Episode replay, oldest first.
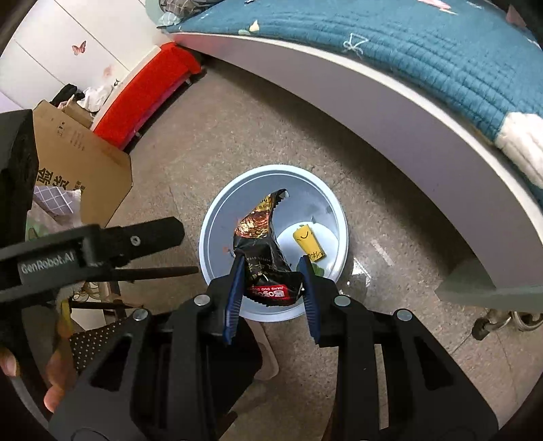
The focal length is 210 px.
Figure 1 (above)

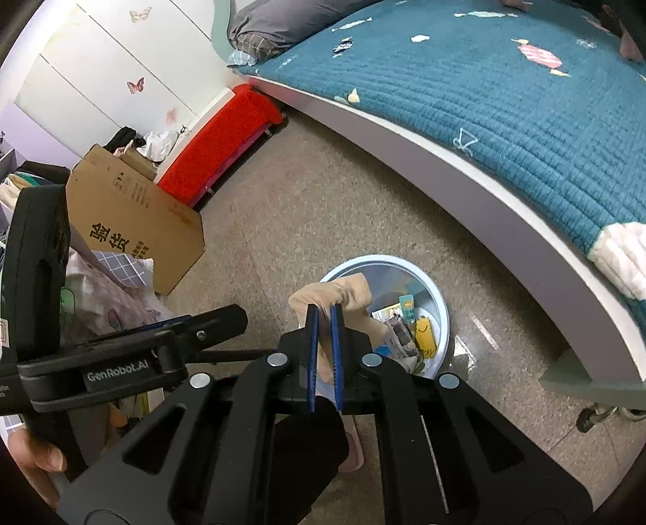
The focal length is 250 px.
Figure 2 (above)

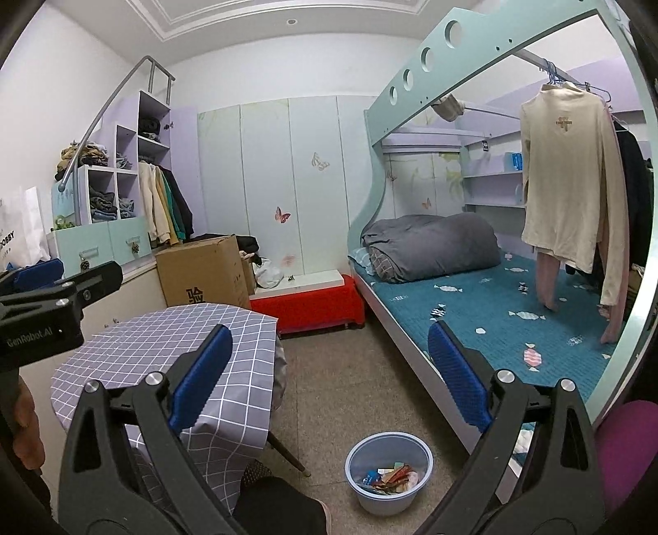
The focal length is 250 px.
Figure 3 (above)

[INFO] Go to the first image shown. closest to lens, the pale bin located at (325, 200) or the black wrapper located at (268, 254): black wrapper
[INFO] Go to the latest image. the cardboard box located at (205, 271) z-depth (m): 1.25
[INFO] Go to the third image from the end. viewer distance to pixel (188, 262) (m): 0.68
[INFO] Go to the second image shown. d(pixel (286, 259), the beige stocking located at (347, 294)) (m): 0.75
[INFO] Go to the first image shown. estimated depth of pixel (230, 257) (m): 0.40
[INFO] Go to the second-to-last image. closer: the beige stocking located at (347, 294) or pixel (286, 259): beige stocking located at (347, 294)
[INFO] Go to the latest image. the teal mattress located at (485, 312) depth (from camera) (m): 0.92
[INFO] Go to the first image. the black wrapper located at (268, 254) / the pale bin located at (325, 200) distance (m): 0.21
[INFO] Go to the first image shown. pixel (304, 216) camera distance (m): 0.52
